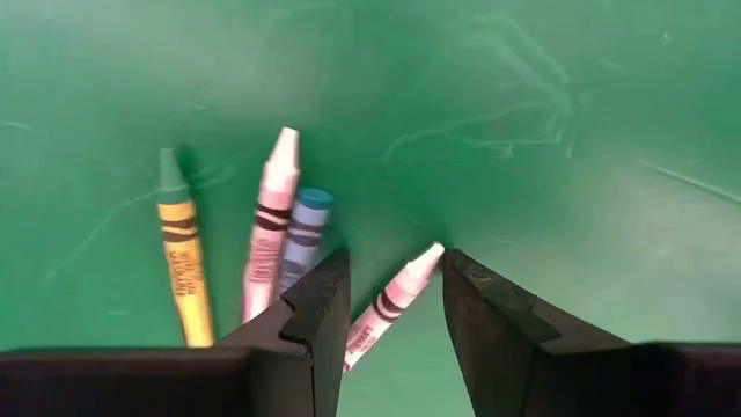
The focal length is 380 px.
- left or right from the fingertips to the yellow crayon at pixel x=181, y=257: left
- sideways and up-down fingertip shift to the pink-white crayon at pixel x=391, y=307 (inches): 0.2 left, 0.4 down
